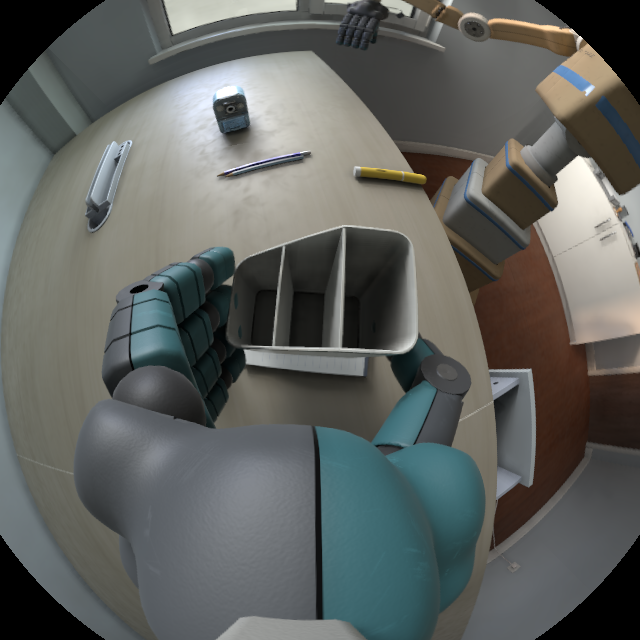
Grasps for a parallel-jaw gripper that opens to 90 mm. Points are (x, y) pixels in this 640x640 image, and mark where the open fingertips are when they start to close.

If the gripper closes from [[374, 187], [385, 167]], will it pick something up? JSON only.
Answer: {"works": true}

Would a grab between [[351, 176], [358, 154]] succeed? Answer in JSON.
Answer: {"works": false, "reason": "slips"}

